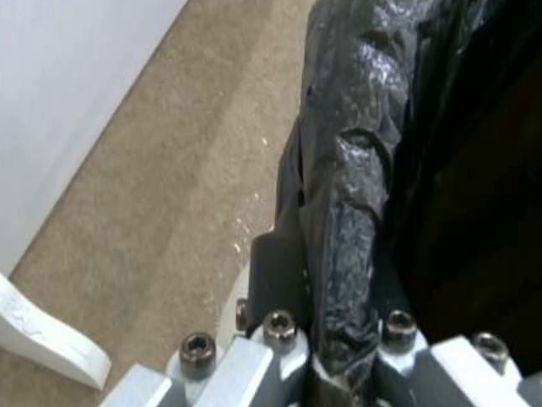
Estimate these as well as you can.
Depth check: which is nearer the camera, the spot at pixel (194, 312) or the spot at pixel (370, 285)? the spot at pixel (370, 285)
What is the distance between the camera and the spot at pixel (301, 295)? 10.7 cm
ok so the spot at pixel (113, 57) and the spot at pixel (342, 376), which one is further away from the camera in this shot the spot at pixel (113, 57)
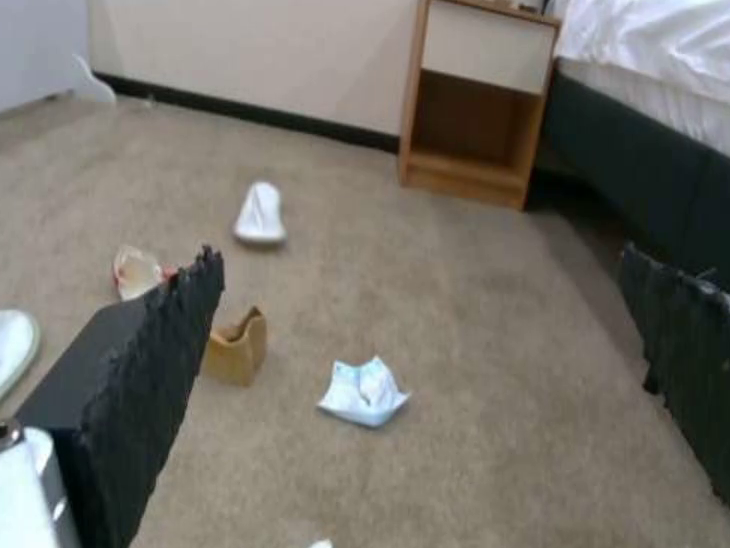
Depth check: which is nearer the camera, the spot at pixel (395, 71) or the spot at pixel (130, 223)? the spot at pixel (130, 223)
What is the distance between the camera and the spot at pixel (15, 356)? 64.3 cm
ok so the spot at pixel (121, 211) and the spot at pixel (457, 177), which one is further away from the camera in this shot the spot at pixel (457, 177)
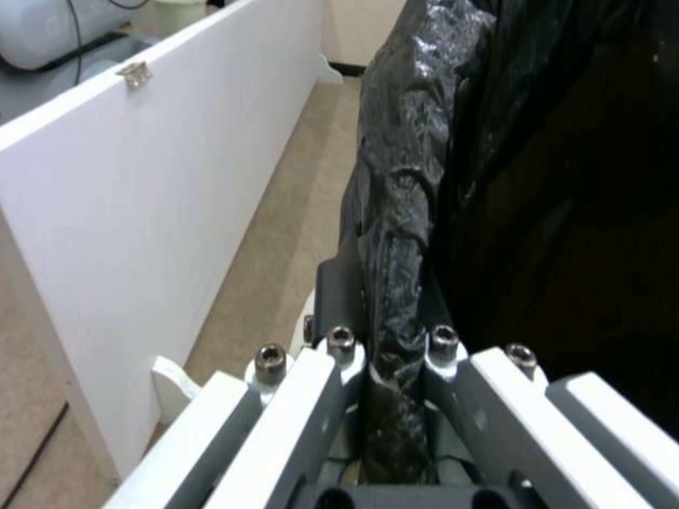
Depth check: which is nearer the camera, the spot at pixel (87, 296) or the spot at pixel (261, 162)? the spot at pixel (87, 296)
What is the distance between the camera and the spot at pixel (96, 22)? 103.0 cm
ok so the spot at pixel (391, 260) and the spot at pixel (286, 124), which one is further away from the camera in this shot the spot at pixel (286, 124)
